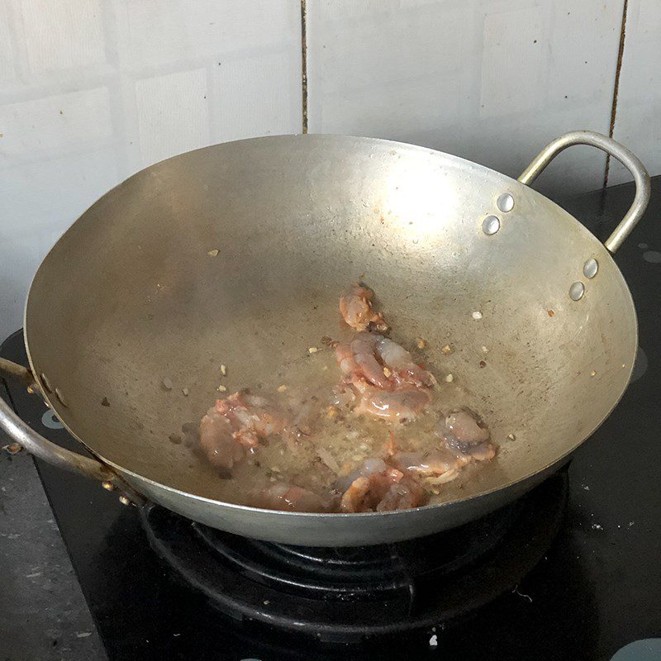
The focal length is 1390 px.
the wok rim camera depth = 70.7 cm
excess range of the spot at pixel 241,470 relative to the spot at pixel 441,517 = 14.2 cm
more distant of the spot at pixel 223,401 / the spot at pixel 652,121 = the spot at pixel 652,121
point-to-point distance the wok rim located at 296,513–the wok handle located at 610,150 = 32.3 cm
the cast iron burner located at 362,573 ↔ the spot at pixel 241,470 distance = 11.7 cm
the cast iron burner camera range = 79.9 cm
